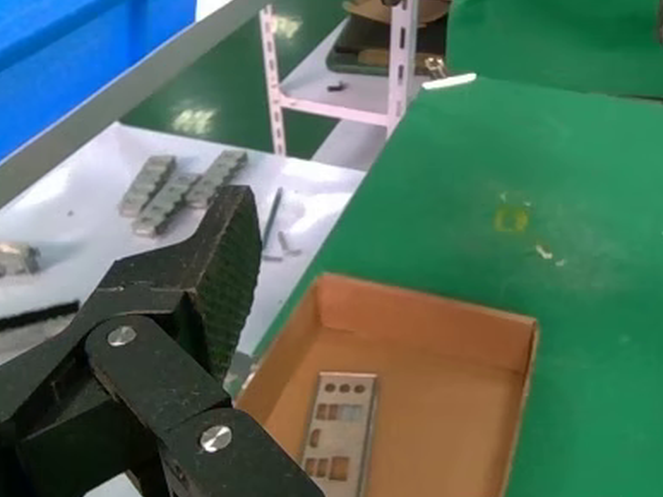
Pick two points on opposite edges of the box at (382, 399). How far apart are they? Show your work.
Physical size ≈ 13.7 cm
Opposite edges: (366, 473), (407, 289)
Apparent size = √((407 - 366)² + (473 - 289)²) = 189 px
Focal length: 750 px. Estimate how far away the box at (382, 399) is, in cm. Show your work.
Distance from the camera = focal length × physical size / apparent size = 750 × 13.7 / 189 = 54.4 cm
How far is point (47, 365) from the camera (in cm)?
10.1
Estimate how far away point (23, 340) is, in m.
0.722
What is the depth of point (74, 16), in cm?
32.0
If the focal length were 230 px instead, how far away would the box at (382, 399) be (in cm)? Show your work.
Distance from the camera = focal length × physical size / apparent size = 230 × 13.7 / 189 = 16.7 cm
